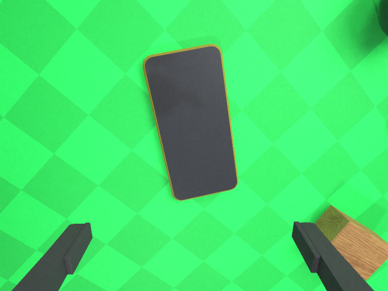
### Which vertical adjustment, up or down in the camera picture, aims the jaws straight at the block?
Options: up | down
down

### In which direction and by how much should the end effector translate sideways to align with the block?
Options: right by 180 millimetres | left by 180 millimetres
right by 180 millimetres

### How far should the end effector advance along its axis to be level with the block?
Options: 138 millimetres | 90 millimetres
138 millimetres

